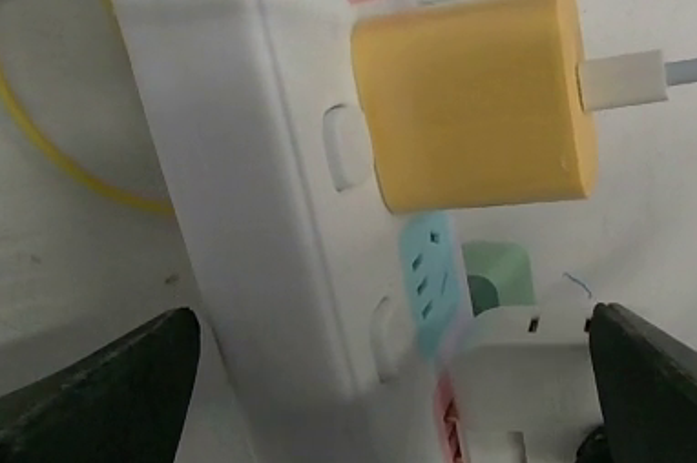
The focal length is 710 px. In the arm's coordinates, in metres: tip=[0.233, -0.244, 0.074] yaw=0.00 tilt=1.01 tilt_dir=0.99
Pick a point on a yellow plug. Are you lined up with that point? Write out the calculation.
Yellow plug: at (469, 93)
Spot straight below the gripper: (395, 316)
Offset right in the image ≈ 0.001 m
Offset up in the image ≈ 0.045 m
Image right, in the arm's axes = (cos(yaw), sin(yaw)) = (cos(0.00), sin(0.00)) = (1.000, 0.000)
Image up, in the arm's axes = (-sin(yaw), cos(yaw)) = (0.000, 1.000)
Move = offset right × image right + offset up × image up = 0.001 × (1.000, 0.000) + 0.045 × (0.000, 1.000) = (0.001, 0.045) m
Goal = tip + move = (0.233, -0.244) + (0.001, 0.045) = (0.234, -0.199) m
Length of the move = √(0.001² + 0.045²) = 0.045 m
Lined up (within 0.02 m)? 0.045 ≥ 0.02, so no
